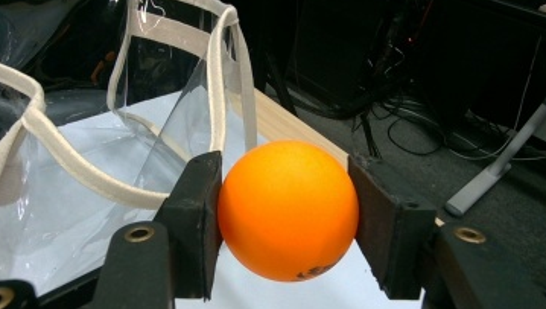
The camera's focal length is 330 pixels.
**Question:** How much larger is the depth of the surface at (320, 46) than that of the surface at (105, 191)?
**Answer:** 1.42 meters

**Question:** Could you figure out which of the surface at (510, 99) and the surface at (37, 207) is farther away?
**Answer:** the surface at (510, 99)

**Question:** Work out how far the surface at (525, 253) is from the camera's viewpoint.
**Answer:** 1.20 meters

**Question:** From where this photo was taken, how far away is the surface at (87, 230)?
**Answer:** 0.31 meters

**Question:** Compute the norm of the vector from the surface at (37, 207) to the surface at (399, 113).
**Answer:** 1.76 meters

